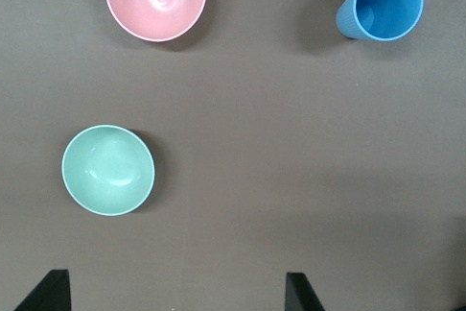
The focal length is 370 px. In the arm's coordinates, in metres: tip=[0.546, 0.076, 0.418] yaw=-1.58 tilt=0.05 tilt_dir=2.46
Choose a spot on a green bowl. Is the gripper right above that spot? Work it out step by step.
Green bowl: at (108, 163)
Spot straight below the gripper: (204, 141)
Error right in the picture ≈ -0.150 m
Error up in the picture ≈ -0.032 m
Picture right, in the arm's axes = (cos(yaw), sin(yaw)) = (cos(-1.58), sin(-1.58)) = (-0.009, -1.000)
Picture up, in the arm's axes = (-sin(yaw), cos(yaw)) = (1.000, -0.009)
Move = error right × picture right + error up × picture up = -0.150 × (-0.009, -1.000) + (-0.032) × (1.000, -0.009) = (-0.031, 0.150) m
New position = tip + move = (0.546, 0.076) + (-0.031, 0.150) = (0.515, 0.226) m
Distance to move = √((-0.031)² + 0.150²) = 0.153 m
Lined up (within 0.02 m)? 0.153 ≥ 0.02, so no
